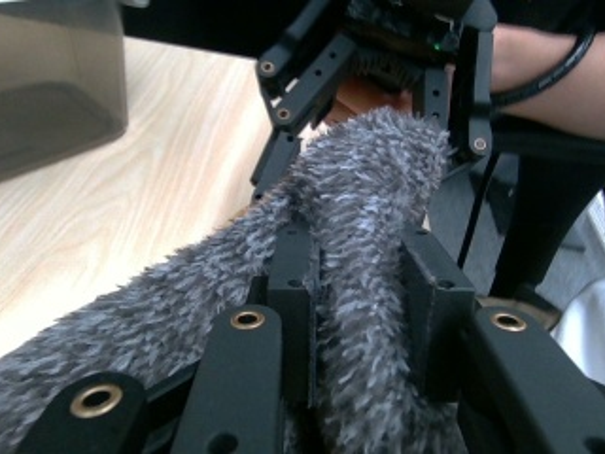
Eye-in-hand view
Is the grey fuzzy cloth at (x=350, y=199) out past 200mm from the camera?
No
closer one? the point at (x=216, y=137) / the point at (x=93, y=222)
The point at (x=93, y=222)
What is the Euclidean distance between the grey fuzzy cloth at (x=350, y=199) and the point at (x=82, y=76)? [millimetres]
273mm
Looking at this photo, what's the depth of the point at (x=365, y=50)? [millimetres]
175mm
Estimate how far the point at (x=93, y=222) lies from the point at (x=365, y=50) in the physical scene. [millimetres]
213mm
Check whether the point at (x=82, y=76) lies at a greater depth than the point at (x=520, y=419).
Yes
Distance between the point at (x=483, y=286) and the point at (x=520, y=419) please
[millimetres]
1213mm
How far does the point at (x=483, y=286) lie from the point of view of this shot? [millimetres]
1153mm
